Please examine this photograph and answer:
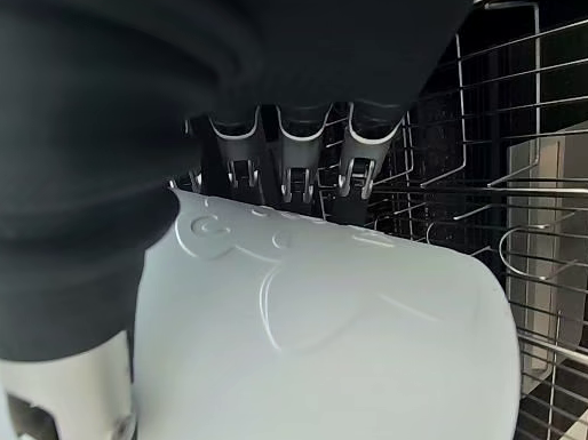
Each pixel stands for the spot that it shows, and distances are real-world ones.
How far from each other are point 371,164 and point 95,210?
0.10 metres

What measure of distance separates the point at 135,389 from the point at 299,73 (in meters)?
0.09

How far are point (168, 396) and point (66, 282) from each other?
0.05 meters

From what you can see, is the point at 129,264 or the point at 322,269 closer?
the point at 129,264

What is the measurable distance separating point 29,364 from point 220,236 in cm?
5.5

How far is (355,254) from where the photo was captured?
0.371ft

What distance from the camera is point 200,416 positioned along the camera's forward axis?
0.310 ft

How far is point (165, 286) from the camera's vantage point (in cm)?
9.8

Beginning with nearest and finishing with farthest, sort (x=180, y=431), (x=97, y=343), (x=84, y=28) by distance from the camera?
(x=84, y=28), (x=97, y=343), (x=180, y=431)

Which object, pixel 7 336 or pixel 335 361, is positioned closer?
pixel 7 336

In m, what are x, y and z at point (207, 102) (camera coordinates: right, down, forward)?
(-0.015, -0.021, 0.064)

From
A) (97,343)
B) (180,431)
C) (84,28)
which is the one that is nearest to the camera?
(84,28)

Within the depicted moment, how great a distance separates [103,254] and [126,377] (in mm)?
36

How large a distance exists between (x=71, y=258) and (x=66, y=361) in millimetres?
23

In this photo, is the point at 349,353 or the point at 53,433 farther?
the point at 349,353

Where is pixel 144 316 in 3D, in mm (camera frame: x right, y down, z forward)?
(-42, 27, 96)

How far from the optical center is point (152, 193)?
0.197ft

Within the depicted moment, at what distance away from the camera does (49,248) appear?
0.174 feet

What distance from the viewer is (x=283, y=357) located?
99 millimetres

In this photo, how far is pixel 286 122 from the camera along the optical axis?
0.12 metres

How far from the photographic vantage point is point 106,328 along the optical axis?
0.07 meters

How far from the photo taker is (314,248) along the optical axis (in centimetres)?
11.0

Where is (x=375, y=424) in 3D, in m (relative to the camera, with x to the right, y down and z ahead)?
(0.023, 0.058, 0.099)
